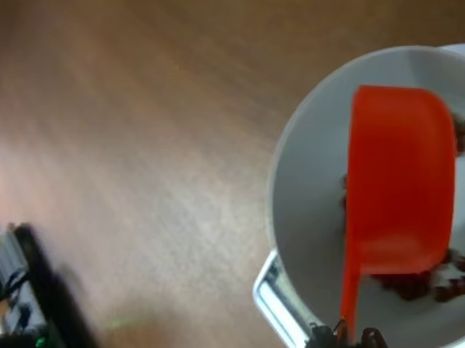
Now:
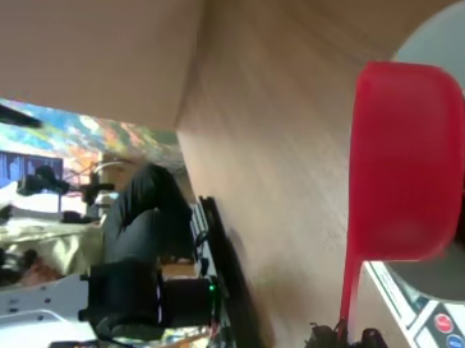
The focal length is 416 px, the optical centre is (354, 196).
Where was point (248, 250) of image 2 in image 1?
[90, 288]
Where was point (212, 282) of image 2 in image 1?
[40, 334]
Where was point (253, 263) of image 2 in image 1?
[99, 303]
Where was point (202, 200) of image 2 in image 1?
[14, 228]
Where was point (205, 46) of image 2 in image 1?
[5, 32]
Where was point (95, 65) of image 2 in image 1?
out of view
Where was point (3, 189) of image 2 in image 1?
out of view
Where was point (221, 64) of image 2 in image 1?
[35, 58]
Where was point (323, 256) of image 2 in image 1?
[199, 292]
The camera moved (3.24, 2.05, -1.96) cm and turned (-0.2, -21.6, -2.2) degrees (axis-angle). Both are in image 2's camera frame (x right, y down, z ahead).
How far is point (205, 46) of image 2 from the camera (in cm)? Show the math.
In image 1: (5, 32)
Lens distortion: too large to triangulate
Depth by eye ≈ 81.3 cm
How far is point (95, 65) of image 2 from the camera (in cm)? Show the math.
In image 1: out of view, so can't triangulate
Depth by eye ≈ 81.8 cm
